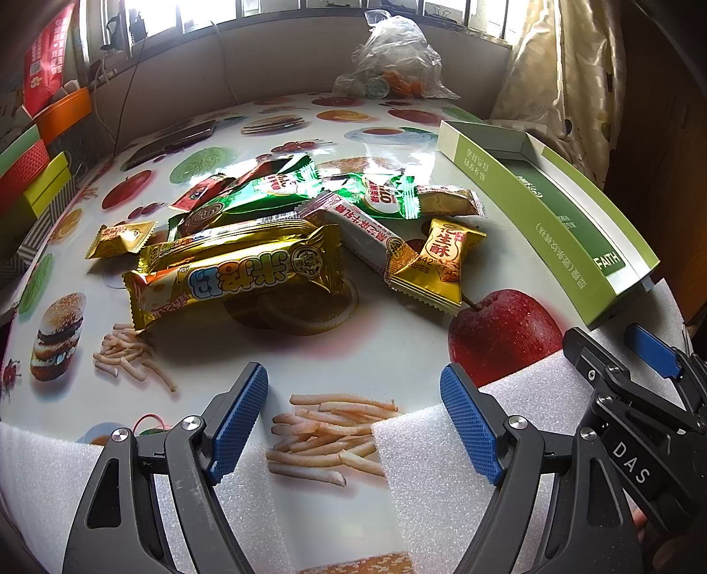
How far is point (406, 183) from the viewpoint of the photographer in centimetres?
18.5

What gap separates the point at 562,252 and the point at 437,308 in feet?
0.350

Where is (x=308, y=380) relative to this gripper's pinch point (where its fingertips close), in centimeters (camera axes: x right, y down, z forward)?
(-1.9, 0.4, -1.1)

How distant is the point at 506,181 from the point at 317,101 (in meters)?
0.399

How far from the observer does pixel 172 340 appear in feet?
0.421

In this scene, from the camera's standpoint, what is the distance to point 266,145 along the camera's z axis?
0.270 meters

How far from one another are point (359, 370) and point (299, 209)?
94 millimetres

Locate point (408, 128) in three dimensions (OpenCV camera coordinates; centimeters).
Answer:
(7.8, -22.8, 31.1)

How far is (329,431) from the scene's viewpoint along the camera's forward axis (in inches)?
4.18

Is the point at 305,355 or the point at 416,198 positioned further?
the point at 416,198

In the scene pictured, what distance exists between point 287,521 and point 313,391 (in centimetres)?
6.1

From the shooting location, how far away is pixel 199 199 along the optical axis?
0.183m

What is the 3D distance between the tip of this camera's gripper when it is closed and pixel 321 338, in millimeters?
20

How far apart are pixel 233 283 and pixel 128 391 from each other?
9.2 centimetres

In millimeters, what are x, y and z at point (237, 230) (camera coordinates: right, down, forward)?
(-65, -37, 141)

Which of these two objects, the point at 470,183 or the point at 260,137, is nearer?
the point at 470,183

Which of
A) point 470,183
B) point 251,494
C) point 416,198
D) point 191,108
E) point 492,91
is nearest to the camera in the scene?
point 251,494

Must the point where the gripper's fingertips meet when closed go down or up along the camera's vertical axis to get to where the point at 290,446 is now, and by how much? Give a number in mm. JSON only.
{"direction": "down", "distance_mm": 29}

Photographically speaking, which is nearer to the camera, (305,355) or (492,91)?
(305,355)

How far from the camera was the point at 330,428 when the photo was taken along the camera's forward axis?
4.21 inches

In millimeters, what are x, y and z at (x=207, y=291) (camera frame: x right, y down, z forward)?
(-74, -3, 126)

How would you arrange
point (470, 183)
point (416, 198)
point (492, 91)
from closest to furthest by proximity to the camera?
point (416, 198) < point (470, 183) < point (492, 91)

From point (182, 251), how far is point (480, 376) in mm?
176

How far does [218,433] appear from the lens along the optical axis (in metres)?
0.067

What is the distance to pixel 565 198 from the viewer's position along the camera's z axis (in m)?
0.225

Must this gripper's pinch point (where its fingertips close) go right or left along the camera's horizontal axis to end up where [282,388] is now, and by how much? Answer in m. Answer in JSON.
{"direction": "left", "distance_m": 0.032}

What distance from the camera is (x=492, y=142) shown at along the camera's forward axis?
26.5cm
